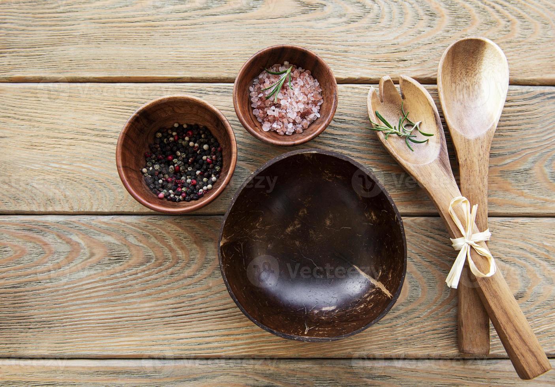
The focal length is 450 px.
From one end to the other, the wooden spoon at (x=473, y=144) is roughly 25.3 cm.
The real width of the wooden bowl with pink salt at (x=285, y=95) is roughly 8.1 cm.
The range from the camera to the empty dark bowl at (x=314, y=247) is 37.2 cm.
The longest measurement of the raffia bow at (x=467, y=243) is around 6.9 cm.
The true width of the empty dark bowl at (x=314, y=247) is 15.1 cm.
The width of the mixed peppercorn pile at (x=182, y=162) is 6.3 cm.
